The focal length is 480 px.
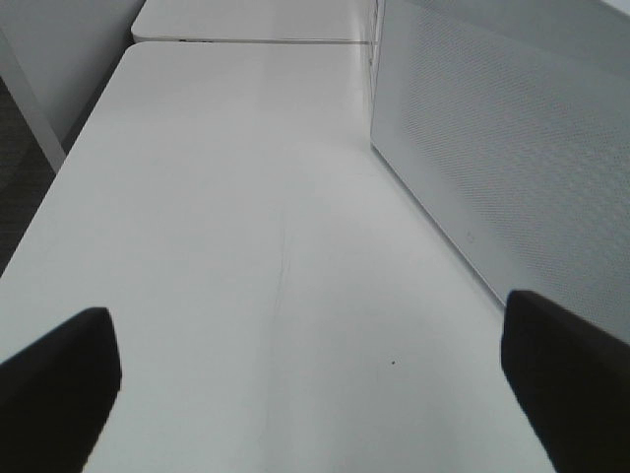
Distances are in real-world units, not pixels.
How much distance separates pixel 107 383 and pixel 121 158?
48.0 centimetres

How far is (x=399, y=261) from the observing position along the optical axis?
0.452m

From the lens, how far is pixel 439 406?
14.27 inches

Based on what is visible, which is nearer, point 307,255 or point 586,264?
point 586,264

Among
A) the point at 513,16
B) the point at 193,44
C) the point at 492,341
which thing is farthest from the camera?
the point at 193,44

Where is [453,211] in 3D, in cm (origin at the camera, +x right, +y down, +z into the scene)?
(12.6, -0.3, 43.9)

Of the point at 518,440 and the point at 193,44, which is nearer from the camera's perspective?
the point at 518,440

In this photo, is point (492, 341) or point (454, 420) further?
point (492, 341)

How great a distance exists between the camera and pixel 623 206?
0.272 meters

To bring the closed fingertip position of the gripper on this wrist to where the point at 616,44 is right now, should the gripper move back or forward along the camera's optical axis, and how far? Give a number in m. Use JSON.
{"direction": "forward", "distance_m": 0.124}

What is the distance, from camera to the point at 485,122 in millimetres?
358

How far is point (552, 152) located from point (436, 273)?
0.551 ft

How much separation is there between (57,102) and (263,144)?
26.7 centimetres

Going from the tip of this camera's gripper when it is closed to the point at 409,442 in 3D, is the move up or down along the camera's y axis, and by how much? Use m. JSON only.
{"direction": "down", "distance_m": 0.129}

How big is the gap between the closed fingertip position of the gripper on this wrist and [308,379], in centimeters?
27.3

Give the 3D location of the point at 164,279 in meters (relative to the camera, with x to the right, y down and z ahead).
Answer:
(-0.134, 0.058, 0.441)

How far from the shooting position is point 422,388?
0.371 metres

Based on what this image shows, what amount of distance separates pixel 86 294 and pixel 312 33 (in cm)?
50.1

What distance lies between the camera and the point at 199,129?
0.586 meters

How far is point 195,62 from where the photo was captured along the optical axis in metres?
0.685

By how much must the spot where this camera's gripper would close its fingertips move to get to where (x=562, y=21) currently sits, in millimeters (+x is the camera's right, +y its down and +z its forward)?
(138, -139, 150)

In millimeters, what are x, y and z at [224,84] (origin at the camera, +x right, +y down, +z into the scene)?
(-117, -174, 649)

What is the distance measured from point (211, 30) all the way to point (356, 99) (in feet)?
0.908

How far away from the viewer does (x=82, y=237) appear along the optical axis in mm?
474

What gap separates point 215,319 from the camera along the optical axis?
41.2 centimetres

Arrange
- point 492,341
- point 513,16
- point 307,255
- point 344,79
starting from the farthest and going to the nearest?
1. point 344,79
2. point 307,255
3. point 492,341
4. point 513,16

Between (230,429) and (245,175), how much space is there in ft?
0.875
